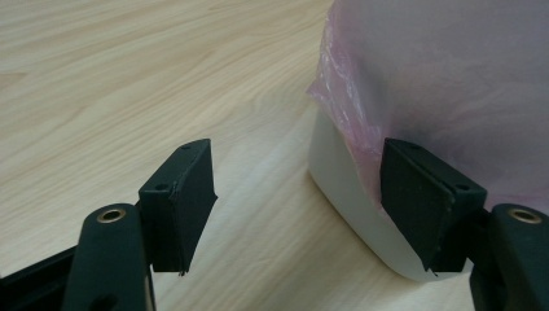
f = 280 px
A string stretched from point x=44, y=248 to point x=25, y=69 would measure 0.16 metres.
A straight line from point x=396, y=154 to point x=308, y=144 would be 0.11 metres long.
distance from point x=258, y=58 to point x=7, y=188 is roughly 0.20 metres
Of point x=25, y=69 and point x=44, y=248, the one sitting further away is point x=25, y=69.
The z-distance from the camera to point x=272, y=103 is 0.22 metres.
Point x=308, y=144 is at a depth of 0.20 metres.
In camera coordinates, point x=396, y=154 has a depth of 0.09 metres.
